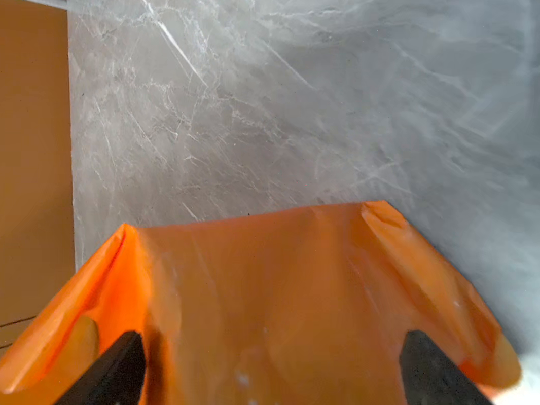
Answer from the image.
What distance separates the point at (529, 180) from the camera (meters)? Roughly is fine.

0.14 meters

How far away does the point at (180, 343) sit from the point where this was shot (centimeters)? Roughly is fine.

10 centimeters

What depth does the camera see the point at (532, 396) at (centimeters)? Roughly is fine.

15 centimeters

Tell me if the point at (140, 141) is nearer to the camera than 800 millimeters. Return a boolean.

true

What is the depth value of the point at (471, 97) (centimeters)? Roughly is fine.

15 centimeters

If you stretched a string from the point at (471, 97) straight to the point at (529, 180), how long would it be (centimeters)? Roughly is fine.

4 centimeters

